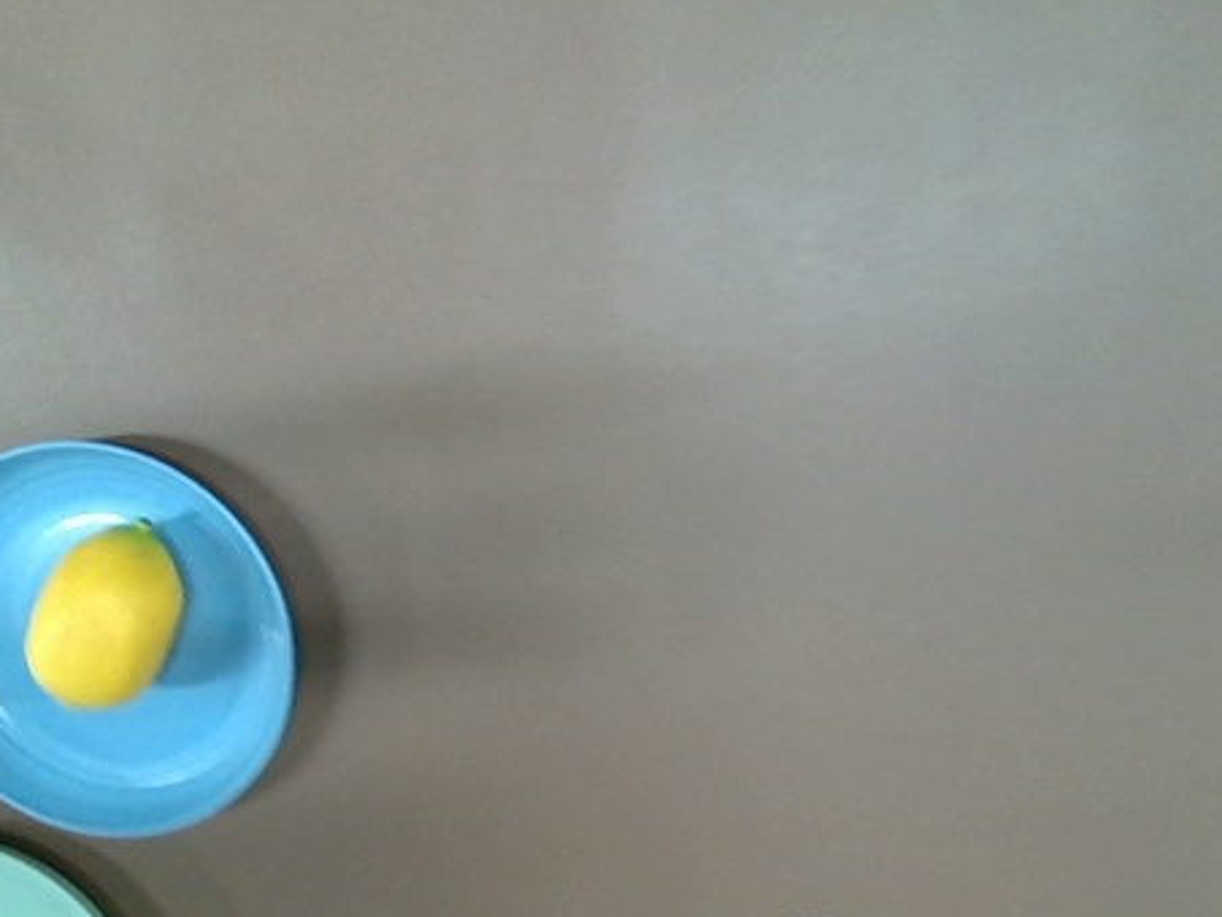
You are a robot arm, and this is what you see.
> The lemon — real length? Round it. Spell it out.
nine centimetres
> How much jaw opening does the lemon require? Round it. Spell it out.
six centimetres
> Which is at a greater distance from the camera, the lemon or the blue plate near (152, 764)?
the blue plate
